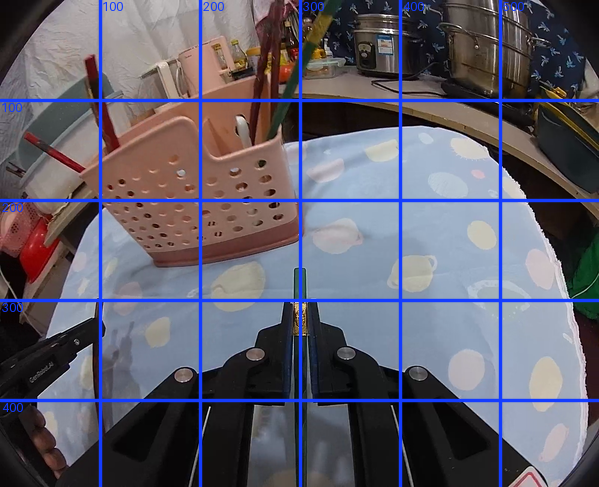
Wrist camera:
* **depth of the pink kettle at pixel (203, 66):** 55.3 centimeters
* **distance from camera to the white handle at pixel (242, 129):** 13.8 centimeters
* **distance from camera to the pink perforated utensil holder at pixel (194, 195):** 16.5 centimeters
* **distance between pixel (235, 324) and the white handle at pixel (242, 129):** 14.8 centimeters
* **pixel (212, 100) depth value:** 15.6 centimeters
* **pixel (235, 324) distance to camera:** 17.8 centimeters
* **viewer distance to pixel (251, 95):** 15.6 centimeters
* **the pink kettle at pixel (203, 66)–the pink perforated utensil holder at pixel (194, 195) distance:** 75.3 centimeters
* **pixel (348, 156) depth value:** 28.2 centimeters
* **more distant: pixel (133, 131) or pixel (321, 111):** pixel (321, 111)
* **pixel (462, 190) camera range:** 20.8 centimeters
